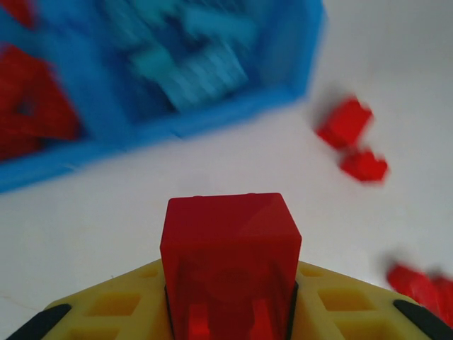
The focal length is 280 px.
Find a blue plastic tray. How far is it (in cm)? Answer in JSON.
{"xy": [71, 38], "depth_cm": 15.2}
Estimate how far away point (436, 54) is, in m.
0.306
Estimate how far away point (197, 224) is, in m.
0.070
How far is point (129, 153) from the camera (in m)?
0.261
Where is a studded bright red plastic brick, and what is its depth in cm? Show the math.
Pixel: (230, 248)
Edge pixels: (163, 266), (296, 266)
Apparent span = 296 - 163 = 133 px
Physical span ≈ 3.2 cm
Depth = focal length × physical span / apparent span = 280 × 3.2 / 133 = 6.7 cm
